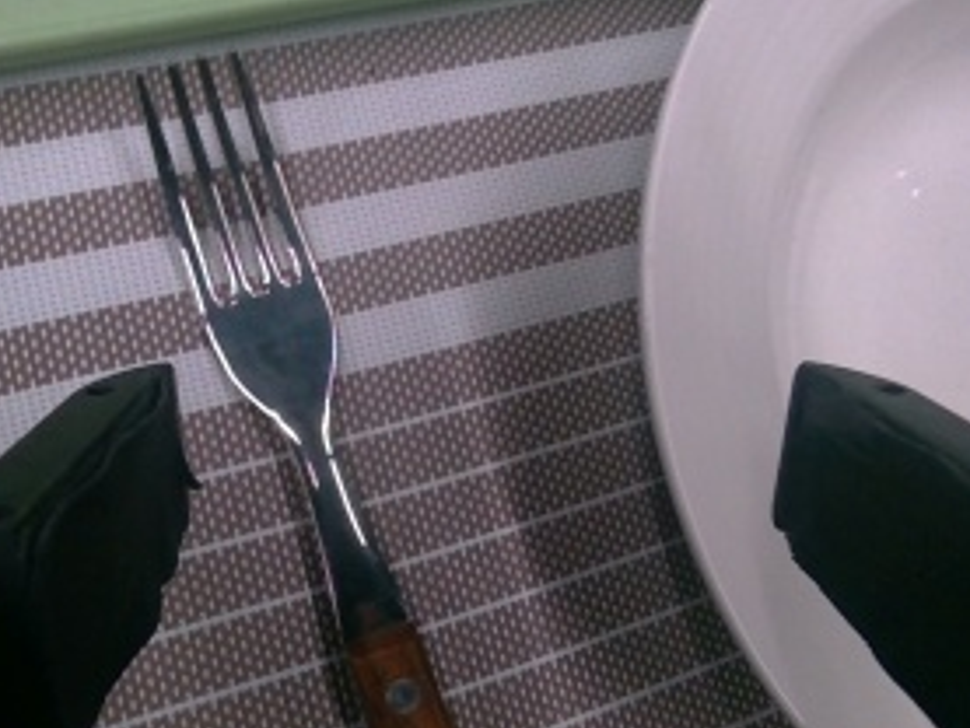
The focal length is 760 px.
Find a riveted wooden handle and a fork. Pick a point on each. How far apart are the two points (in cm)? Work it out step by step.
Riveted wooden handle: pixel (411, 722), depth: about 12.9 cm
Fork: pixel (250, 260), depth: about 14.5 cm
Offset in the image plane: about 8.6 cm
Depth offset = 14.5 - 12.9 = 1.6 cm
Straight-line distance = sqrt(offset in the image plane^2 + depth offset^2) = sqrt(8.6^2 + 1.6^2) = 8.7 cm
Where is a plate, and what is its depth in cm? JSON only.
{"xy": [901, 232], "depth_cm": 16.9}
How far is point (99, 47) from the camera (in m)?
0.145
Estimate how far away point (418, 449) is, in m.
0.147
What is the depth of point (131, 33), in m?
0.146
